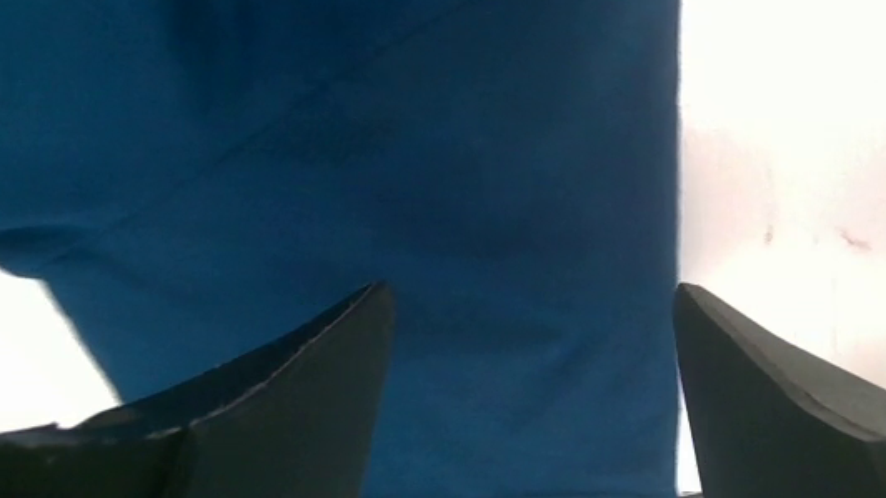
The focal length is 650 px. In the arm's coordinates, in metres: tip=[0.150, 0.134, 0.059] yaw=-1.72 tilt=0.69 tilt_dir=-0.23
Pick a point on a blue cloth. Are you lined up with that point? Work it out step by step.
Blue cloth: pixel (315, 62)
Going straight down, the gripper lands at: (518, 258)
Offset right in the image ≈ -0.056 m
Offset up in the image ≈ 0.058 m
Image right, in the arm's axes = (cos(yaw), sin(yaw)) = (cos(-1.72), sin(-1.72)) = (-0.149, -0.989)
Image up, in the arm's axes = (-sin(yaw), cos(yaw)) = (0.989, -0.149)
Move = offset right * image right + offset up * image up = -0.056 * (-0.149, -0.989) + 0.058 * (0.989, -0.149) = (0.066, 0.047) m
Goal = tip + move = (0.150, 0.134) + (0.066, 0.047) = (0.216, 0.181) m
Length of the move = sqrt(0.066^2 + 0.047^2) = 0.081 m
Lined up (within 0.02 m)? 0.081 >= 0.02, so no
